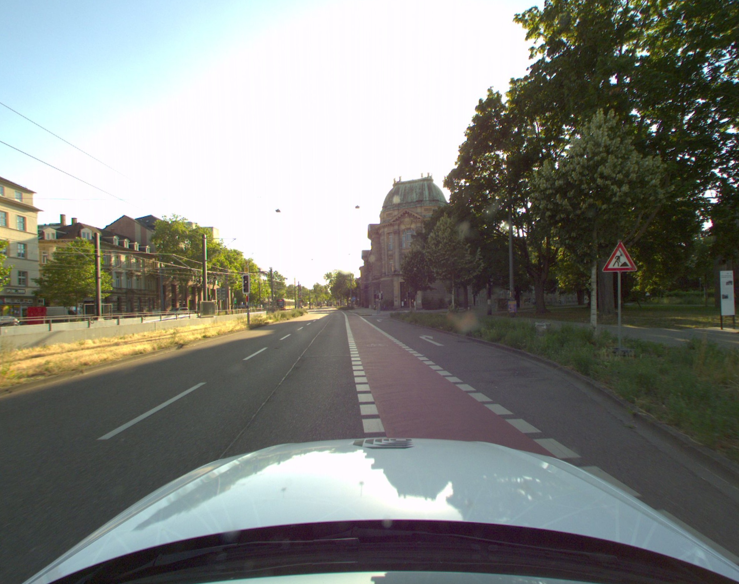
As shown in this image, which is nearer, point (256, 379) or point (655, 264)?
point (256, 379)

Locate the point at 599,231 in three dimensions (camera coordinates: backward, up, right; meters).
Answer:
(-10.69, 1.80, 6.95)

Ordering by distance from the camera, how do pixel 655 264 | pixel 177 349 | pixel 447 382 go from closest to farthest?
pixel 447 382 < pixel 177 349 < pixel 655 264

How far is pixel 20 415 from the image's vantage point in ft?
16.6

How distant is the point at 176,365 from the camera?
9182mm

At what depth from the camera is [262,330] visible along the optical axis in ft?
70.2

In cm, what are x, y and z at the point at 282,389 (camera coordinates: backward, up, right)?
(-633, -170, -153)

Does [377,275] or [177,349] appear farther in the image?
[377,275]

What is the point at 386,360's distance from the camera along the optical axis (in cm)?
955

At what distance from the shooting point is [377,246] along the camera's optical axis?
7983 cm

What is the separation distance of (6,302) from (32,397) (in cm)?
5237

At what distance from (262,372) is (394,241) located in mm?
65288

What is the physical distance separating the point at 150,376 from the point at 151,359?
2.88 m

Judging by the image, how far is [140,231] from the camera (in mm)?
80058

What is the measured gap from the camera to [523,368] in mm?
8236

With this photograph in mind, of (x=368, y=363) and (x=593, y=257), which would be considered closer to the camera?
(x=368, y=363)

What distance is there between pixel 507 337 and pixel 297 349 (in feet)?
22.9

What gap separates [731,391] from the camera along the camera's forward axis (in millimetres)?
4863

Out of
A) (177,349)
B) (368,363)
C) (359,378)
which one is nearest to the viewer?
(359,378)

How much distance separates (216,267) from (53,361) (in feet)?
249

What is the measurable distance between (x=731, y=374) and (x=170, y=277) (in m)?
80.1

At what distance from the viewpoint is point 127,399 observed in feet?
19.2

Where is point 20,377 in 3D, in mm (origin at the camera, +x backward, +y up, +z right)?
(-7382, -1710, -7054)
